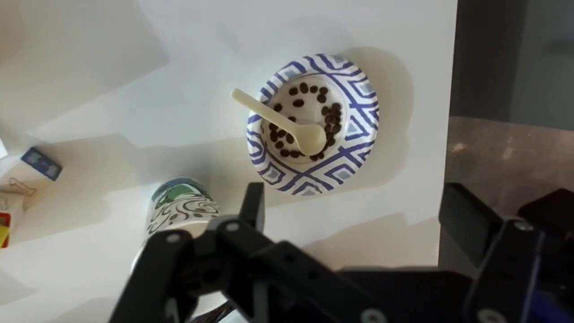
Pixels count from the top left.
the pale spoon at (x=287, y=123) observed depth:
32.7cm
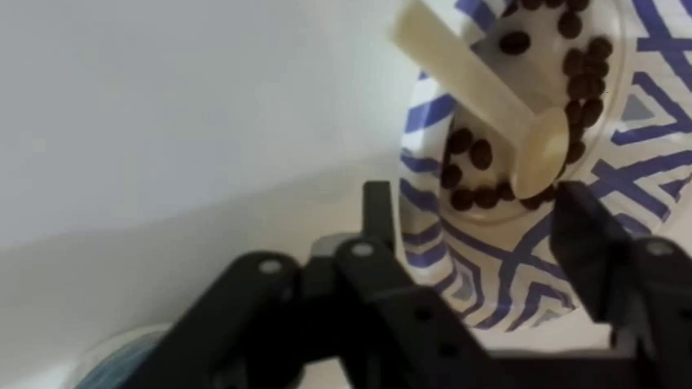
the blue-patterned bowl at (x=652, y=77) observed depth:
22.3cm
